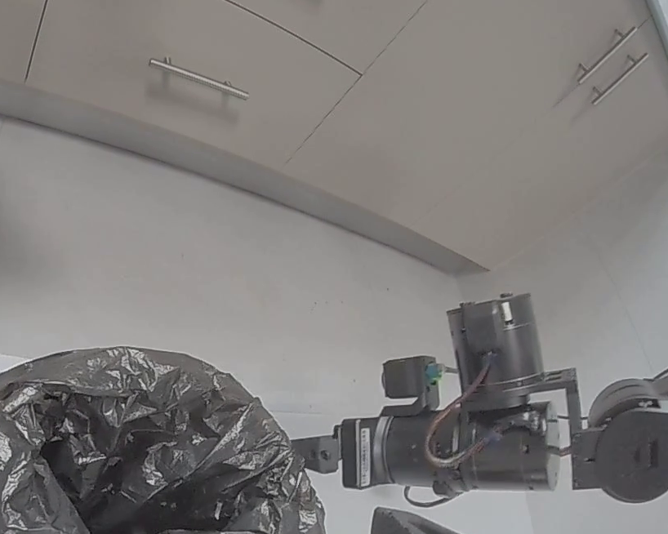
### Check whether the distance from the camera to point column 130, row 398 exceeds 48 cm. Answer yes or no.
no

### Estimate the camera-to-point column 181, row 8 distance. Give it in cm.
48.1 cm

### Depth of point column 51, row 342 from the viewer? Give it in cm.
41.8 cm

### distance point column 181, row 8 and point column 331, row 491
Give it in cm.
71.2 cm

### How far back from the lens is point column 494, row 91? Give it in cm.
74.6 cm

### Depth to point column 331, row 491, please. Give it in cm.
60.6 cm

